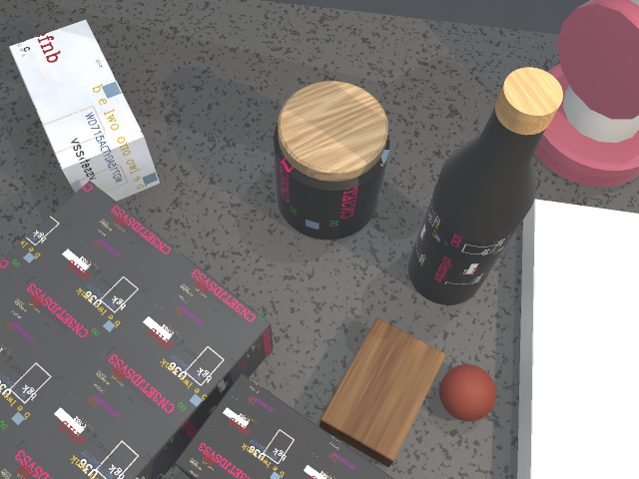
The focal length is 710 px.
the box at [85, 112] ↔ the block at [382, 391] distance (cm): 30.2
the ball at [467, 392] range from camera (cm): 48.4
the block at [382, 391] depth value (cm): 49.2
